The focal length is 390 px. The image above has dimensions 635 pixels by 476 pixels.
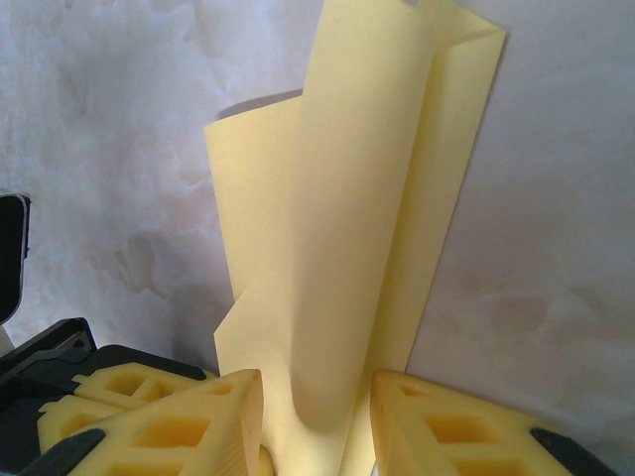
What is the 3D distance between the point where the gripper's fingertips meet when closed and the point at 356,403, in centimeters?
1.0

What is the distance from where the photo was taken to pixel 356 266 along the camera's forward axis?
8.2 cm

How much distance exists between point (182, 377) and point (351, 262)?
8.3cm

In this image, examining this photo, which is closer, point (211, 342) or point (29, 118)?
point (211, 342)

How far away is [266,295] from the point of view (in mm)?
106

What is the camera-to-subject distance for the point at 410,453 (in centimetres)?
6.3

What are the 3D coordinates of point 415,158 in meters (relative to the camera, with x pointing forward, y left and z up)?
(0.074, -0.019, 0.016)

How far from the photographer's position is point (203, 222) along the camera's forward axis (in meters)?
0.130

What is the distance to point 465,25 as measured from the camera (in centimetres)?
6.5

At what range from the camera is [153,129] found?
0.140m

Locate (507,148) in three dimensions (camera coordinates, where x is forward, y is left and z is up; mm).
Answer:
(65, -32, 16)

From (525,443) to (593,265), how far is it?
3.0 centimetres

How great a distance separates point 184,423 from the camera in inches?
2.81

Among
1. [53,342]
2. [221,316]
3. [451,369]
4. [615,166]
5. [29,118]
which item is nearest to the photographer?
[615,166]

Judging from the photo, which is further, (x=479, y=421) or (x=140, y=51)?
(x=140, y=51)

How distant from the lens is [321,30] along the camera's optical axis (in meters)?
0.077

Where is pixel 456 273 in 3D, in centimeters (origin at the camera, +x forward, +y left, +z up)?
(7.5, -2.7, -0.6)

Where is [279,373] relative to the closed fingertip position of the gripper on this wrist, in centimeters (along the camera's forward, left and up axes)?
(1.3, 1.1, 0.0)

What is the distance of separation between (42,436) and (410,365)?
0.315ft

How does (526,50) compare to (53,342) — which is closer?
(526,50)

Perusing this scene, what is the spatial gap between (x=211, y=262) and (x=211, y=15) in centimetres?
7.4

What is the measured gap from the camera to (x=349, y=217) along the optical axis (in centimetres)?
8.1

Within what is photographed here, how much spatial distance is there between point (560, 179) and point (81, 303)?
25.3cm

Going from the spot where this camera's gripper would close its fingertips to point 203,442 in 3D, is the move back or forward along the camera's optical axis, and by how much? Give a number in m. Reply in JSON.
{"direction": "back", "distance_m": 0.032}

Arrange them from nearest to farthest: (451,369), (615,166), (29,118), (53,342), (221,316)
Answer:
(615,166) → (451,369) → (221,316) → (53,342) → (29,118)

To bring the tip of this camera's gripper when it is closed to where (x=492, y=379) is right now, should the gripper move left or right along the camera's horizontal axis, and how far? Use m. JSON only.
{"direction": "right", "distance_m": 0.033}
